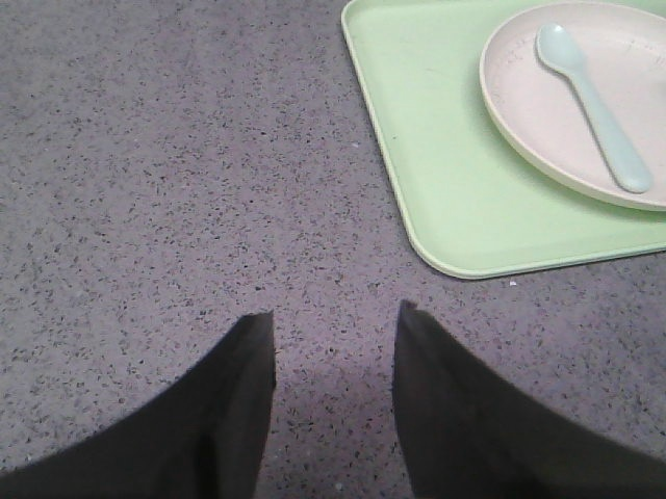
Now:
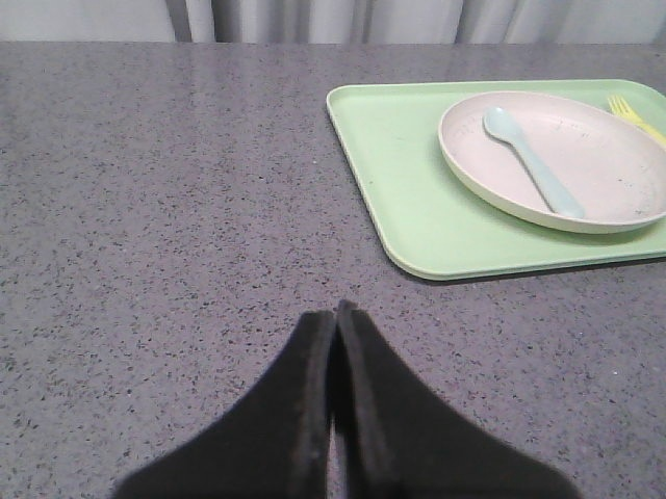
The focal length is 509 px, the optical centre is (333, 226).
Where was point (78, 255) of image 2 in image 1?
[56, 249]
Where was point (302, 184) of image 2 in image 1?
[312, 141]
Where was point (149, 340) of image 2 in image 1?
[140, 363]
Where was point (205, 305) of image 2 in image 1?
[202, 314]
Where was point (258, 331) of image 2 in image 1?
hidden
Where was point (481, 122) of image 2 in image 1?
[533, 44]
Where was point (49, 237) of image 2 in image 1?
[22, 226]
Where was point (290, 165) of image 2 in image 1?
[298, 114]
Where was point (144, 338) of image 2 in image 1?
[134, 360]
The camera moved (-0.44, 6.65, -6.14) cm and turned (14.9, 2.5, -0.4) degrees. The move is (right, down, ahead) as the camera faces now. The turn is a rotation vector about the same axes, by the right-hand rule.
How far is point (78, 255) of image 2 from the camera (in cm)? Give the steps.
Same point in image 1: (56, 249)
Lens distortion: small
Corrected for the turn = (56, 249) rotated by (-14.9, -2.5, 0.4) degrees = (12, 387)
Parallax in y = 387 - 255 = 132 px
Pixels from centre = 387 - 226 = 161 px
Depth = (focal length × move down - pixels from centre × move ahead) / parallax = (509 × 6.65 - 161 × (-6.14)) / 132 = (3384.85 - (-988.54)) / 132 = 4373.39 / 132 = 33.1 cm
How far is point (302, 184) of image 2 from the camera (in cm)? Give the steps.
Same point in image 1: (312, 141)
Lens distortion: small
Corrected for the turn = (312, 141) rotated by (-14.9, -2.5, 0.4) degrees = (290, 274)
Parallax in y = 274 - 184 = 90 px
Pixels from centre = 274 - 226 = 48 px
Depth = (focal length × move down - pixels from centre × move ahead) / parallax = (509 × 6.65 - 48 × (-6.14)) / 90 = (3384.85 - (-294.72)) / 90 = 3679.57 / 90 = 40.9 cm
